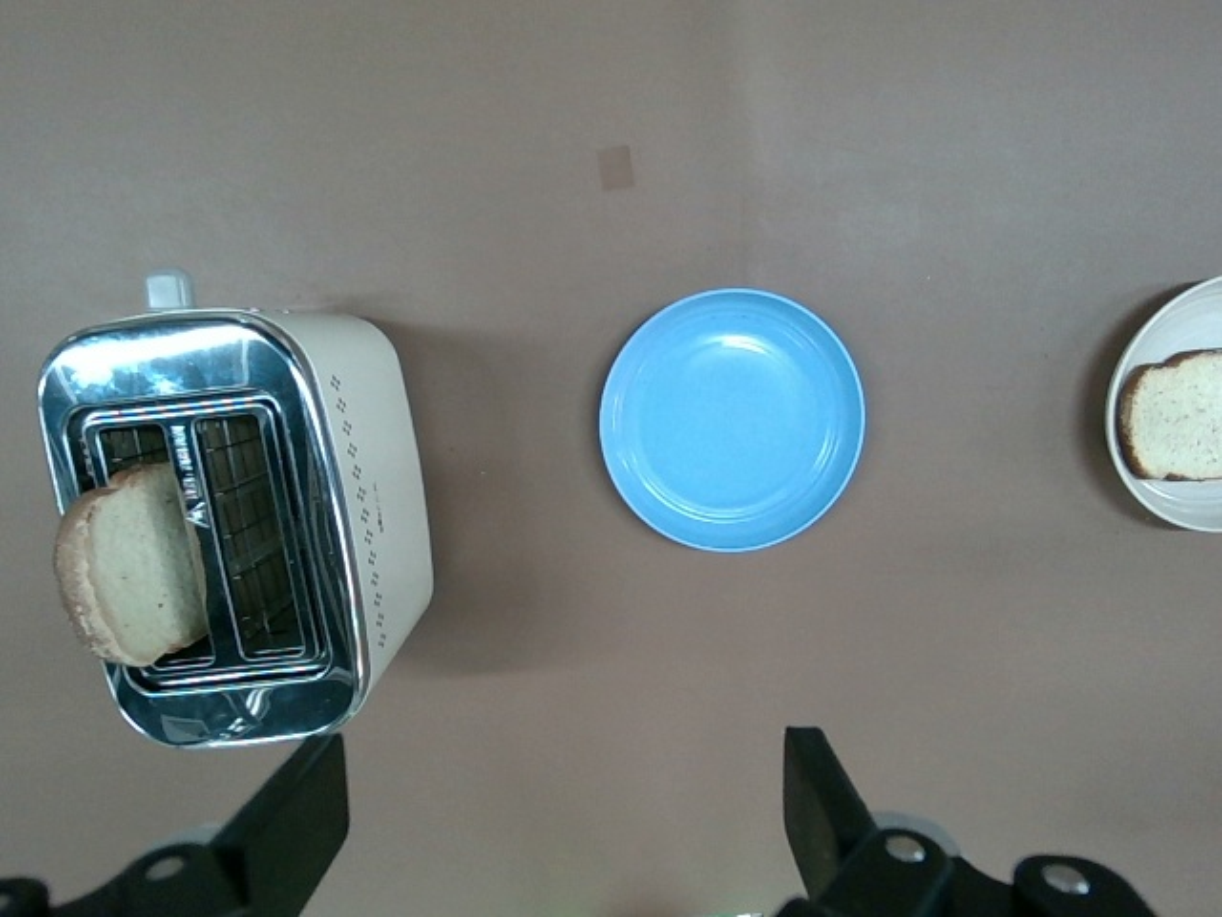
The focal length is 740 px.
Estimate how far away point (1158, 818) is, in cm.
64.5
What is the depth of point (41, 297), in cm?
55.1
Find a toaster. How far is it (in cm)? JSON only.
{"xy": [277, 415], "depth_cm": 39.1}
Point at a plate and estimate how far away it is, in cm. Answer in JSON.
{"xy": [732, 419], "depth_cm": 56.6}
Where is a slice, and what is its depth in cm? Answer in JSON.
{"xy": [128, 564], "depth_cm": 38.3}
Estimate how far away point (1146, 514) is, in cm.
59.3
